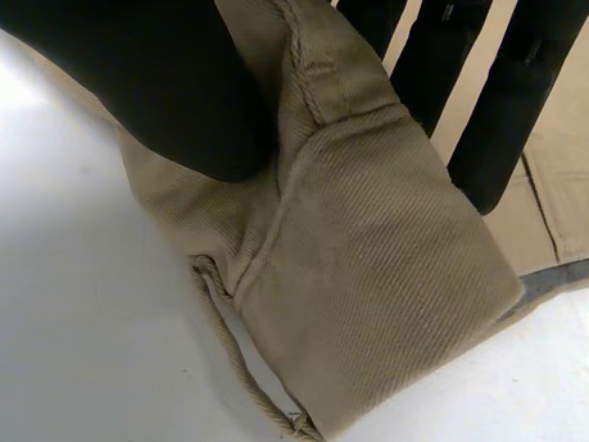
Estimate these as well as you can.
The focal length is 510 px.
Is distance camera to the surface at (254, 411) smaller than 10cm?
no
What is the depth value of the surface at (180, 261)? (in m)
0.149
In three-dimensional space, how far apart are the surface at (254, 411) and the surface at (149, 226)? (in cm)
6.1
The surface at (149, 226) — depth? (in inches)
5.9
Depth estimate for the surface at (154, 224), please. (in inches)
5.9
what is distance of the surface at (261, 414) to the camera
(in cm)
14.7
